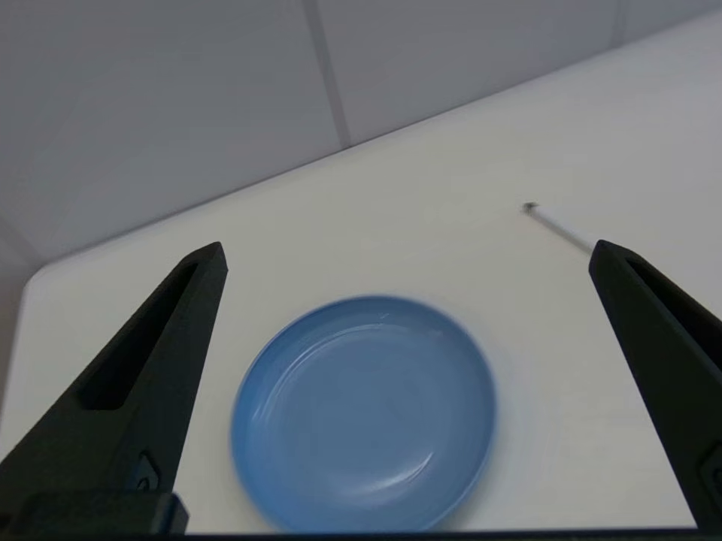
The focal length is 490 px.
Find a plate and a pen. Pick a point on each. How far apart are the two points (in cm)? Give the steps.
Plate: at (363, 411), depth ≈ 37.7 cm
Pen: at (558, 227), depth ≈ 47.1 cm
Offset in the image plane ≈ 24.1 cm
Depth offset = 47.1 - 37.7 = 9.4 cm
Straight-line distance = √(offset in the image plane² + depth offset²) = √(24.1² + 9.4²) = 25.9 cm
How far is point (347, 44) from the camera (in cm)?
54.4
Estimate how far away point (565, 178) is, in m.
0.515
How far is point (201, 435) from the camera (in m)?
0.396
